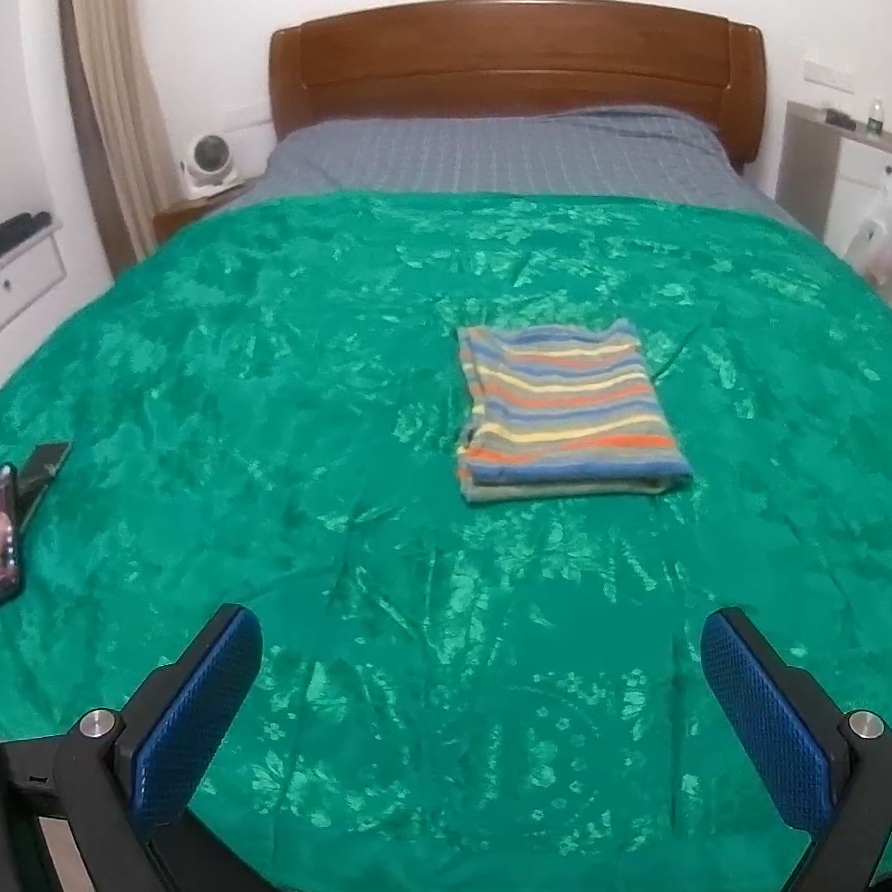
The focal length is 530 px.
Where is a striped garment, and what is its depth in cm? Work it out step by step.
Location: (566, 412)
Edges: (469, 415), (662, 405)
Apparent span = √((662 − 469)² + (415 − 405)²) = 193 px
True span ≈ 17.6 cm
Distance from the camera = focal length × true span / apparent span = 530 × 17.6 / 193 = 48.3 cm
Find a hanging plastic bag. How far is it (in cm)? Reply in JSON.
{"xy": [881, 246], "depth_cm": 131.6}
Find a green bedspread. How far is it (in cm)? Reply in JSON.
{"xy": [314, 370], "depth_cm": 56.1}
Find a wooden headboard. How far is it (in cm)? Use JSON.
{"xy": [514, 60], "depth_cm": 146.6}
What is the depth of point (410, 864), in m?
0.236
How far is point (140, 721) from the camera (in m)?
0.064
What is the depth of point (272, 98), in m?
1.607
